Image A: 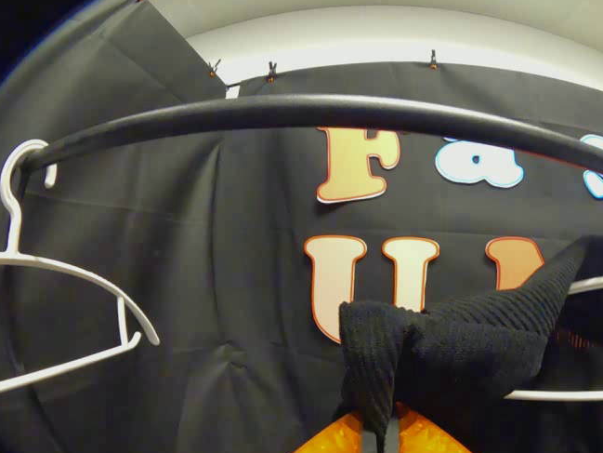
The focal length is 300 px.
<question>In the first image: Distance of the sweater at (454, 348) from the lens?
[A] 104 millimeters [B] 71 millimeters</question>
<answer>[A]</answer>
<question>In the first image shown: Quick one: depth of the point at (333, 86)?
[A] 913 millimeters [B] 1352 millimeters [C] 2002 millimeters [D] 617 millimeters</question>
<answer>[A]</answer>
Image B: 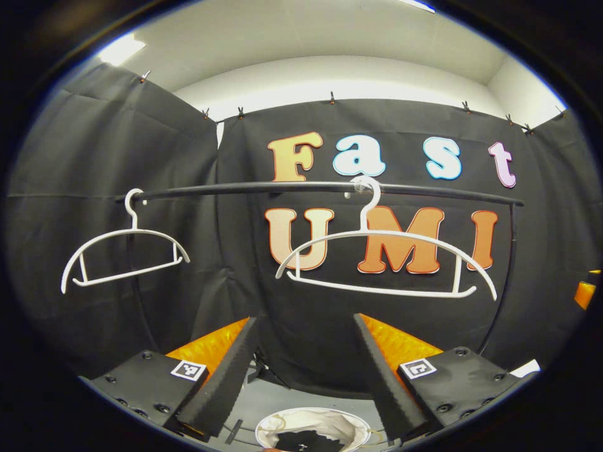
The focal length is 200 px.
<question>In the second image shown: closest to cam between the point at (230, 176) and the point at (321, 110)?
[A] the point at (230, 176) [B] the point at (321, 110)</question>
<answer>[B]</answer>
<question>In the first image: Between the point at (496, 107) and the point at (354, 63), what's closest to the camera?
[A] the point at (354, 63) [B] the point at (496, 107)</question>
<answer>[B]</answer>
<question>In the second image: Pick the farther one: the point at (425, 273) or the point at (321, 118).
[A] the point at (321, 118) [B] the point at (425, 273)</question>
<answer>[A]</answer>
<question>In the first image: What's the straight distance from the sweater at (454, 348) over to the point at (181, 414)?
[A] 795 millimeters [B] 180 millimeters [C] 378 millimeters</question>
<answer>[A]</answer>
